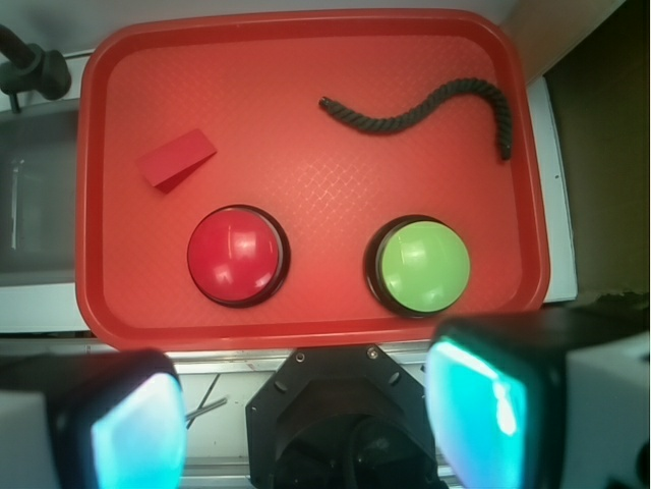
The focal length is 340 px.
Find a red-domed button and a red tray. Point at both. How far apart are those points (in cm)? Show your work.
Red-domed button: pixel (235, 255), depth ≈ 26.3 cm
Red tray: pixel (304, 42), depth ≈ 31.3 cm
Gap in the image plane ≈ 20.9 cm
Depth gap = 31.3 - 26.3 = 5.0 cm
Distance = √(gap in the image plane² + depth gap²) = √(20.9² + 5.0²) = 21.5 cm
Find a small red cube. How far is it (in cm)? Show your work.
Location: (175, 159)
Edges: (146, 181), (203, 134)
Size in pixels = √((203 - 146)² + (181 - 134)²) = 74 px
Real size ≈ 6.6 cm
Distance = focal length × real size / size in pixels = 340 × 6.6 / 74 = 30.3 cm
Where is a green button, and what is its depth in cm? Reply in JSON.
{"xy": [423, 266], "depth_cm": 26.4}
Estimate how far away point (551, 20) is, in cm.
25.2
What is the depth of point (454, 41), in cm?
31.6
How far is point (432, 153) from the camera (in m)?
0.31
